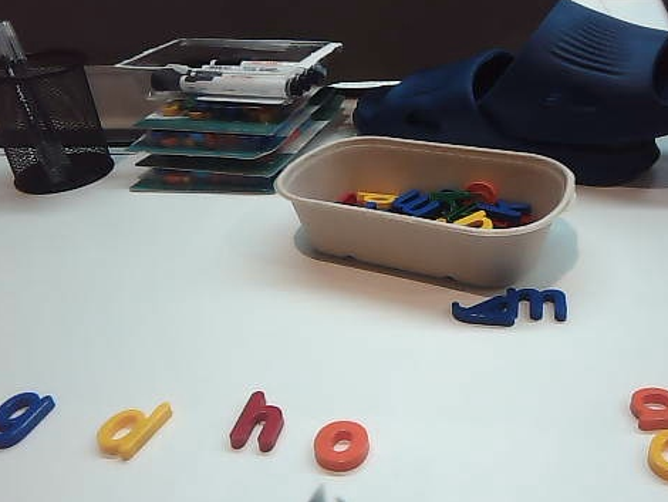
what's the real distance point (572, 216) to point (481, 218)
8.0cm
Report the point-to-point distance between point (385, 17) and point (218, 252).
34.6cm
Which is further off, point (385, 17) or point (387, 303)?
point (385, 17)
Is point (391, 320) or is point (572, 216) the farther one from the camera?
point (572, 216)
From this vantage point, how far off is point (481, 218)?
41.8cm
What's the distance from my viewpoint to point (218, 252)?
45.8cm
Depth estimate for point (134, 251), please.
47.2cm
